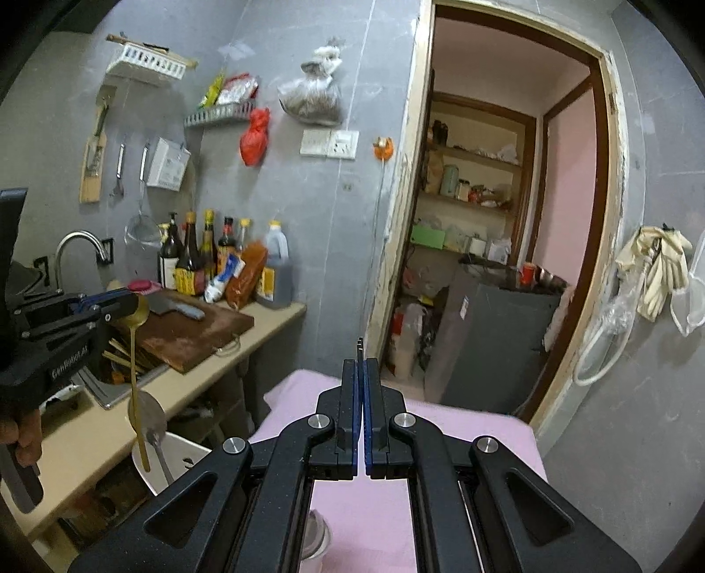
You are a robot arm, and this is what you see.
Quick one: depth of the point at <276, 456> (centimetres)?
approximately 6.2 cm

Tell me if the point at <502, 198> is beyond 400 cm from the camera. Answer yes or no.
no

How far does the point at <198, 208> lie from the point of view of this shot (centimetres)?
approximately 86.4 cm

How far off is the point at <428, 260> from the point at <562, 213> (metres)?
approximately 1.054 m

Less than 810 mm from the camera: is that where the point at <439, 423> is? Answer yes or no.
yes

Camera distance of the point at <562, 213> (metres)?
approximately 1.140 m

